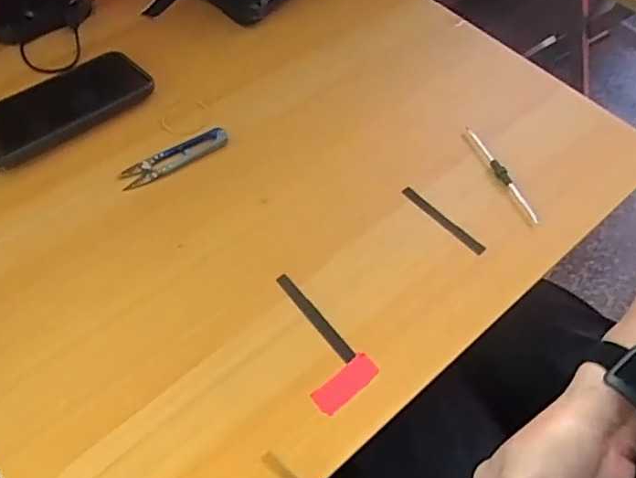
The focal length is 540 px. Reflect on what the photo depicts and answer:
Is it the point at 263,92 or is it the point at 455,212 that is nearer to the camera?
the point at 455,212

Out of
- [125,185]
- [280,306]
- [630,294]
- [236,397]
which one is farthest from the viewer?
[630,294]

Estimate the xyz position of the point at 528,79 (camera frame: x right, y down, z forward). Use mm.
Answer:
(217, -164, 560)

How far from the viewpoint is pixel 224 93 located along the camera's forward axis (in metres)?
0.537

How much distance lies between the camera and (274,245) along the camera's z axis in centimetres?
44.1

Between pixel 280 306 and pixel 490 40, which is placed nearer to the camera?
pixel 280 306

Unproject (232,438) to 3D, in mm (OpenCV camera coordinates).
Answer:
(-56, 130, 354)

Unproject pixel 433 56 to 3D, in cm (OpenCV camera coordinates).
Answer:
(12.3, -19.6, 57.7)

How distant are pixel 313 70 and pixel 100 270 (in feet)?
0.979

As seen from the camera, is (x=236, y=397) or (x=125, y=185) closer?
(x=236, y=397)

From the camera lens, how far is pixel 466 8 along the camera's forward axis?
58.98 inches

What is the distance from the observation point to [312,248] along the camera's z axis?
44.2 cm

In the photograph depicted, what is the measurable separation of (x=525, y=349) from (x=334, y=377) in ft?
0.560

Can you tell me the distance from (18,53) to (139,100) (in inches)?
5.90

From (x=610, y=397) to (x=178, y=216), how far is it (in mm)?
334

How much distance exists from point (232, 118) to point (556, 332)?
0.344 m

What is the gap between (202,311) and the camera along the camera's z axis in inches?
15.85

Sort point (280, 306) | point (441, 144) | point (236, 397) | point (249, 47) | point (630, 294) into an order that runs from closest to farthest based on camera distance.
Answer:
point (236, 397) → point (280, 306) → point (441, 144) → point (249, 47) → point (630, 294)

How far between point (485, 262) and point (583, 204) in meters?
0.117

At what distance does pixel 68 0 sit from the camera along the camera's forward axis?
1.862 feet

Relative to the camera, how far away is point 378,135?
1.705 feet

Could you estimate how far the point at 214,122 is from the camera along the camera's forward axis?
517 mm

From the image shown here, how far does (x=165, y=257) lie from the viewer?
0.427 m
